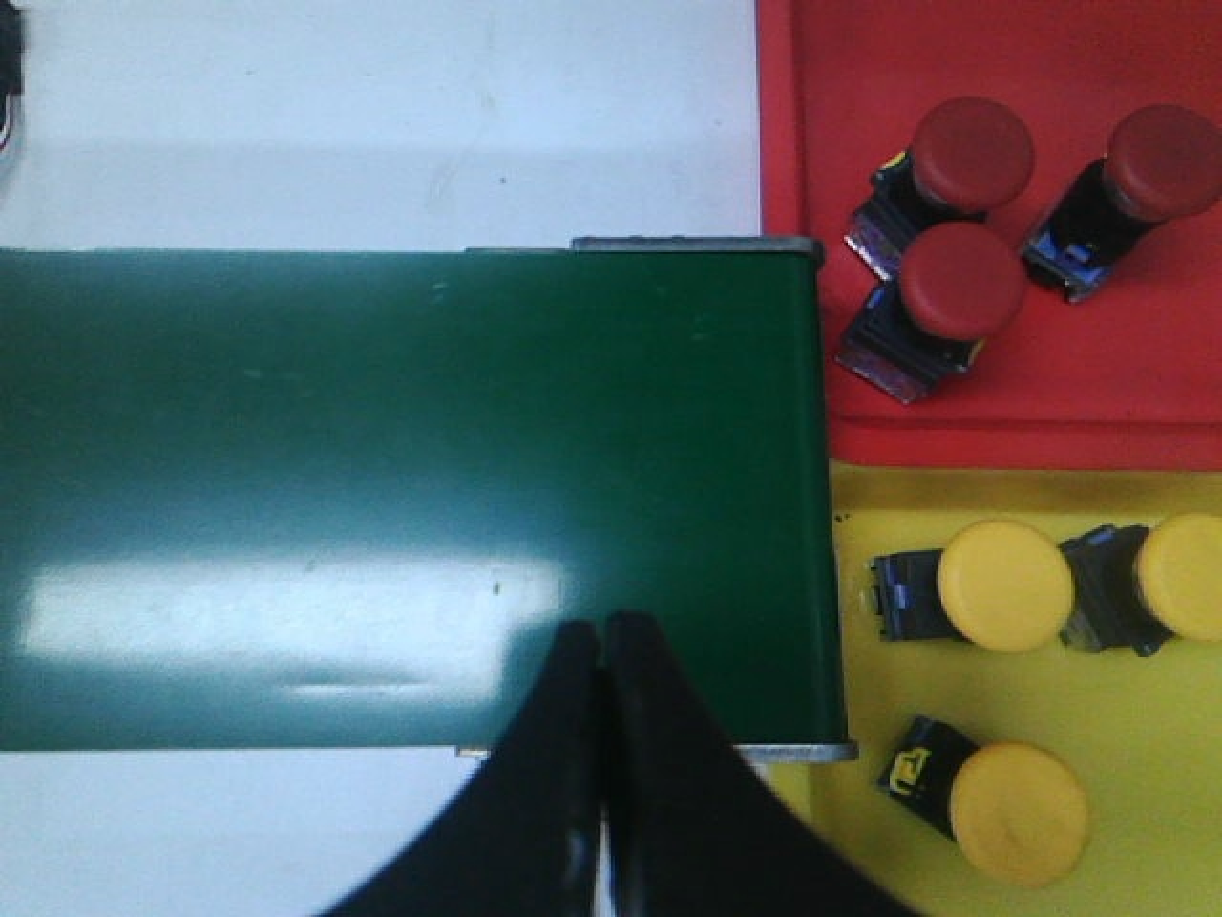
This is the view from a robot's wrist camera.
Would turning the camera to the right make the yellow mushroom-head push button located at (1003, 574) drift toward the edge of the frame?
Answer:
No.
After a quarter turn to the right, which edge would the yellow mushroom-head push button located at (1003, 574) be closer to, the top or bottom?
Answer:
Bottom.
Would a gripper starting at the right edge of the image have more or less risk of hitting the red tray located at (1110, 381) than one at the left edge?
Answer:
More.
